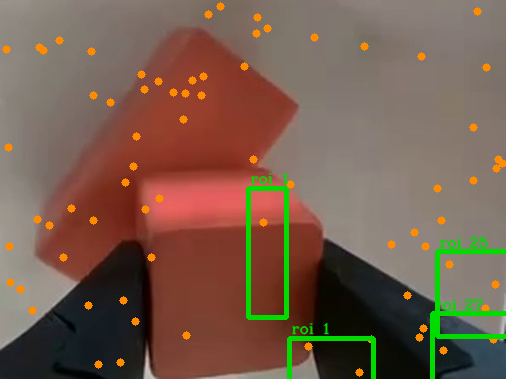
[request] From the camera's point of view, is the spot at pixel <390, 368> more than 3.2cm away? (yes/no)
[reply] Yes
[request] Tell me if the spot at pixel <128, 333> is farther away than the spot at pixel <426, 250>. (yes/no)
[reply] No
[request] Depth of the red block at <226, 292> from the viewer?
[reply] About 9.3cm
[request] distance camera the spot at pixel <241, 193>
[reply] About 10.1cm
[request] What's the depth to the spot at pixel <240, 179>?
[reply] About 10.6cm
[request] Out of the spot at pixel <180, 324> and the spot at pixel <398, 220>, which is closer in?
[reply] The spot at pixel <180, 324>
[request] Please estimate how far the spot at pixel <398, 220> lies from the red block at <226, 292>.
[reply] About 5.5cm
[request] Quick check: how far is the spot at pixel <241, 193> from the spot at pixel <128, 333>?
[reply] About 3.4cm
